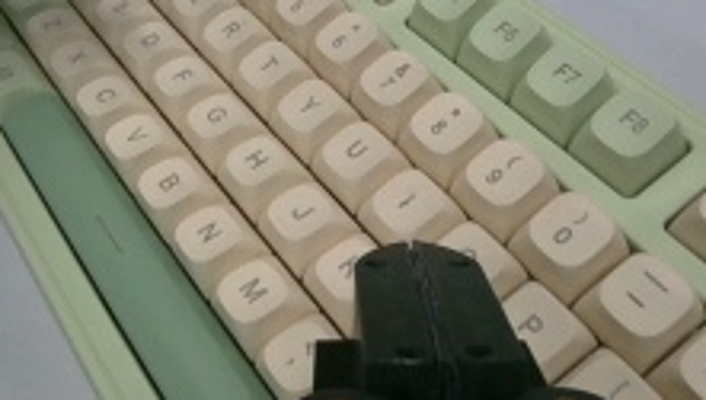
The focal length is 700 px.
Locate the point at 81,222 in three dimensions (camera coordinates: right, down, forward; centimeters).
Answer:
(-6.4, 0.5, 16.4)

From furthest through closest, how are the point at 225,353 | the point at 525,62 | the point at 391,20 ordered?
1. the point at 391,20
2. the point at 525,62
3. the point at 225,353

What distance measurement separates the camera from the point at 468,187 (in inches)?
5.89

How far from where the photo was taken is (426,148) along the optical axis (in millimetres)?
157

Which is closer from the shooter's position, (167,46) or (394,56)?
(394,56)

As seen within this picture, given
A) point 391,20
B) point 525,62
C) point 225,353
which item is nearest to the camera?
point 225,353

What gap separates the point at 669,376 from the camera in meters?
0.122

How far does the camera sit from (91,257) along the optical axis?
0.159 meters

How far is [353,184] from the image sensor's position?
0.157m

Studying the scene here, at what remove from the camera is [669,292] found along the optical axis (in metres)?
0.127

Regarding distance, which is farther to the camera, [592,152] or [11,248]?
[11,248]

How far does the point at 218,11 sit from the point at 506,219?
106 millimetres

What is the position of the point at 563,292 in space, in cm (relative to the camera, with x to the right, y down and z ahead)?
(4.1, 1.8, 13.6)

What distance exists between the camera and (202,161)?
0.573 feet

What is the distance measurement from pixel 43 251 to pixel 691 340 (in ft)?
0.470

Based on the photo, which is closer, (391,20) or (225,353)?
(225,353)

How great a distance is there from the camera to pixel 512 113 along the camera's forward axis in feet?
0.540

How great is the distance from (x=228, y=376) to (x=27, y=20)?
13.5 cm

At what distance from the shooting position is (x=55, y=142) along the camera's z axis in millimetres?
180

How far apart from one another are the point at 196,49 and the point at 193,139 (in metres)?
0.037

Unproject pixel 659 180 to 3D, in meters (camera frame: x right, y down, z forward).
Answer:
(0.065, -0.004, 0.149)

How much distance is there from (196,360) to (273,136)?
0.196ft
